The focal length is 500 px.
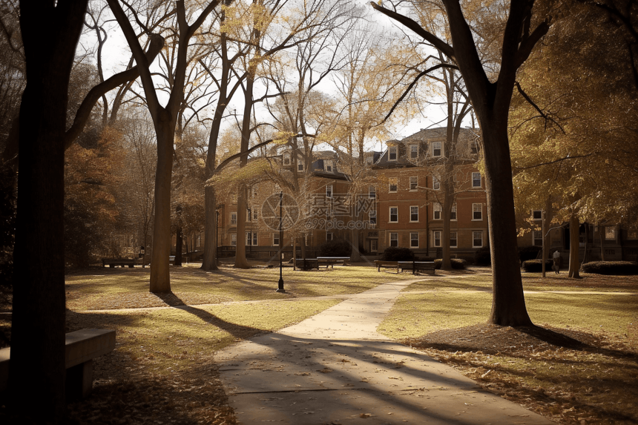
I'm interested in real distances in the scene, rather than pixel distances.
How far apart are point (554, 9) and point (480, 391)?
7511 millimetres

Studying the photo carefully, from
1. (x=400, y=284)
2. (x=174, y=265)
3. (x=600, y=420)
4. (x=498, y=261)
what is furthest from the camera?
(x=174, y=265)

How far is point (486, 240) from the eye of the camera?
50406mm

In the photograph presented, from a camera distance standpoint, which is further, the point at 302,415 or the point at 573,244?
the point at 573,244

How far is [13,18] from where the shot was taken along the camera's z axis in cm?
1627

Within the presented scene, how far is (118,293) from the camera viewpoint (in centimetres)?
1712

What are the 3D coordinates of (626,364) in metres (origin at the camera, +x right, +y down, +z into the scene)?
(4.43, 2.19, 7.20)

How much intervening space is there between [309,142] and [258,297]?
2220 centimetres

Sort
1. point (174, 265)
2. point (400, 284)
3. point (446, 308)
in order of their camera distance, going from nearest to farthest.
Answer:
1. point (446, 308)
2. point (400, 284)
3. point (174, 265)

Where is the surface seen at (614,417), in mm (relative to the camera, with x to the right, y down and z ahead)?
(2864, 1990, 4840)

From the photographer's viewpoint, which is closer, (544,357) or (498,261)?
(544,357)

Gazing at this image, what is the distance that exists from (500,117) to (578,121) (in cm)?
522

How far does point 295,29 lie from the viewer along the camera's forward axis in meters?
23.3

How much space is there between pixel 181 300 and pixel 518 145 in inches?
486

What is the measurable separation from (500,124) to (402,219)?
47.1 m

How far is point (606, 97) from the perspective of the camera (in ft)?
41.2

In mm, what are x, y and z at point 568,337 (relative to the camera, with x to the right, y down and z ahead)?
(4379, 2199, 8766)

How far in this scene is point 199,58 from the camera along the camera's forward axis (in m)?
23.8

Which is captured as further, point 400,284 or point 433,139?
point 433,139

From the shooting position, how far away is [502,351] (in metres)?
7.99

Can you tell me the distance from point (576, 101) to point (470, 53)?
5.48 metres

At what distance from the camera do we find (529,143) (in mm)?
18219

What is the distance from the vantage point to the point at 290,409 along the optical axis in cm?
505
